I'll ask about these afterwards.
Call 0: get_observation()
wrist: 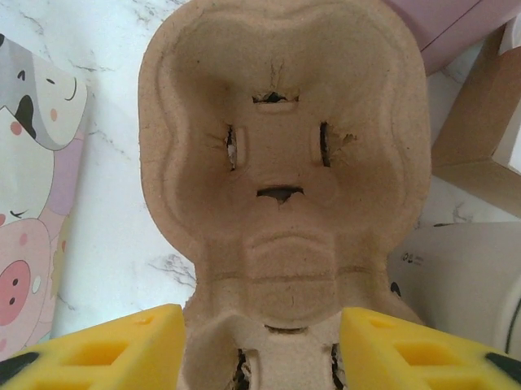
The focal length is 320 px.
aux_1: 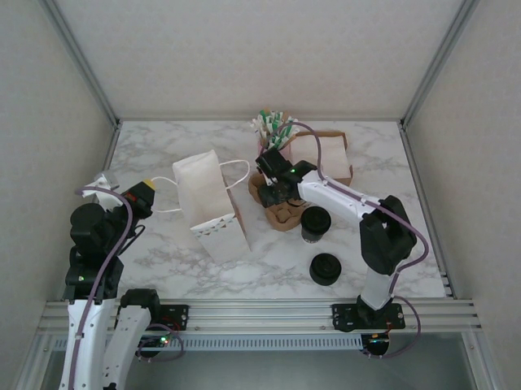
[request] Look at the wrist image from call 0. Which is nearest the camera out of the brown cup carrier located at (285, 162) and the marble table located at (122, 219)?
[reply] The brown cup carrier.
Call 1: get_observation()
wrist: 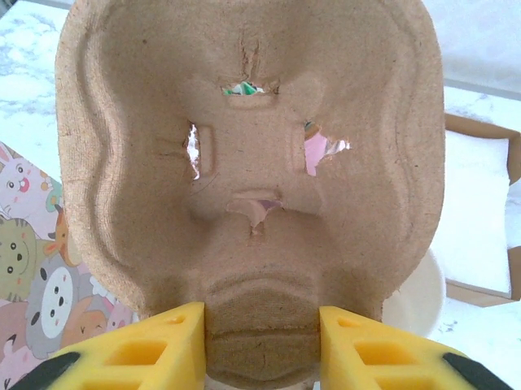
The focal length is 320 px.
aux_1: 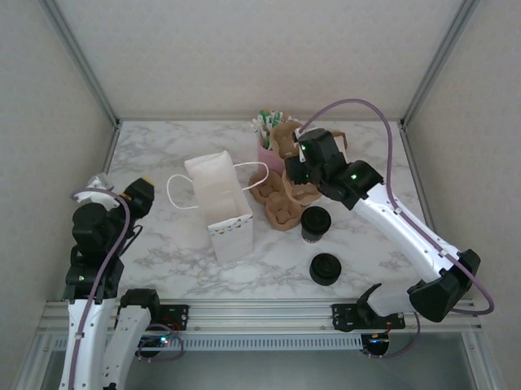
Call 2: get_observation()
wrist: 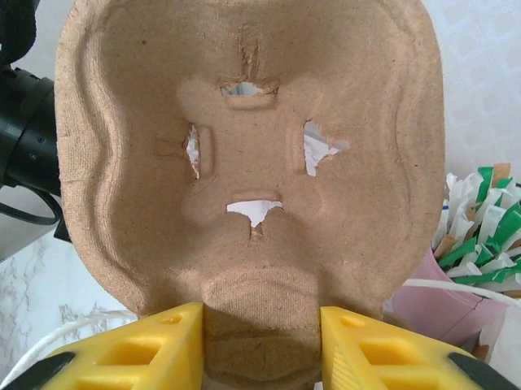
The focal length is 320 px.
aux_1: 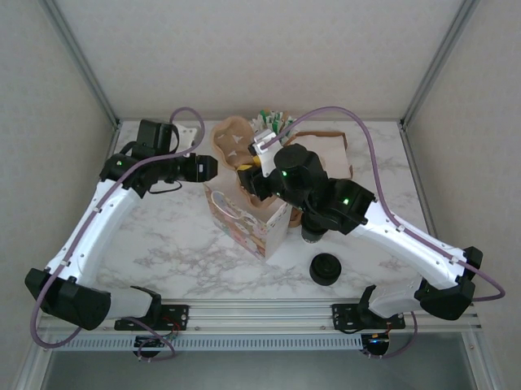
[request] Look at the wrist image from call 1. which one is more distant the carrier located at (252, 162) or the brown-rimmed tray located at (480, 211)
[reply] The brown-rimmed tray.
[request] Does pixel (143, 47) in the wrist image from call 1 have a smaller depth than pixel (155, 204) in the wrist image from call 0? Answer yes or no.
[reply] Yes.
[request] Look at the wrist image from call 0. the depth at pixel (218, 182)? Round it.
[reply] 15 cm.
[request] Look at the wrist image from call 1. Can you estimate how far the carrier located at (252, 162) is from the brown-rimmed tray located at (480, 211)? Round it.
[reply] 34 cm.
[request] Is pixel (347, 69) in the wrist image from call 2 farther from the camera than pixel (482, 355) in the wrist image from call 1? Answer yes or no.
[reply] No.
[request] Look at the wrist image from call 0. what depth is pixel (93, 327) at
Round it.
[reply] 7 cm.
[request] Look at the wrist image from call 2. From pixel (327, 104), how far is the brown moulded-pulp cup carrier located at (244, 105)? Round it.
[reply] 3 cm.
